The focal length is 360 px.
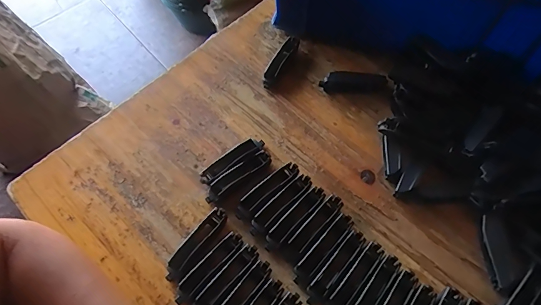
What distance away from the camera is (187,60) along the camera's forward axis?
0.438 meters

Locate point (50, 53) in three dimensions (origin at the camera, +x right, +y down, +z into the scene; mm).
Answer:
(-672, -303, 1099)

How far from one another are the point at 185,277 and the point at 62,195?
0.161 metres

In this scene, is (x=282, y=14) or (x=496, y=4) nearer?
(x=496, y=4)

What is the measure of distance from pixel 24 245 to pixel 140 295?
0.333 feet

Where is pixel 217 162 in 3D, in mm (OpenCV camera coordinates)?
(-54, 10, 363)

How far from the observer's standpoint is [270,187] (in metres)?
0.350

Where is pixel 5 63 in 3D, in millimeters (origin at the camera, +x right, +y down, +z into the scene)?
(-668, -224, 904)

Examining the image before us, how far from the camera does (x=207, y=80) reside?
429 mm

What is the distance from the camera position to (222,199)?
34.9 centimetres

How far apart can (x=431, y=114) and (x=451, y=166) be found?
0.060m

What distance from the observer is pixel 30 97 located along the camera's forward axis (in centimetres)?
99.7

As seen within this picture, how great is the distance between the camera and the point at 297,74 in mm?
431

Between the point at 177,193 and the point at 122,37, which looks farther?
the point at 122,37

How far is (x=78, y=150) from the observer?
0.384 m

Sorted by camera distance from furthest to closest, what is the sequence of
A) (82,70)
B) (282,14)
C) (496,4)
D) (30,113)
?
(82,70) → (30,113) → (282,14) → (496,4)

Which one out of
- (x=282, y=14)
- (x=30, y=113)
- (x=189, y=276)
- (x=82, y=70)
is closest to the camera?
(x=189, y=276)

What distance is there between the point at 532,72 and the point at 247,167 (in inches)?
12.84

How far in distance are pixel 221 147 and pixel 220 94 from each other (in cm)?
7.0

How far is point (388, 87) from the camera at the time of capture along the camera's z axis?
0.410 m

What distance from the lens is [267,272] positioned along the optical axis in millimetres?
316

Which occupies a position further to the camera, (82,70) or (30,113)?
(82,70)

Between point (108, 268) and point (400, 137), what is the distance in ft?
1.019
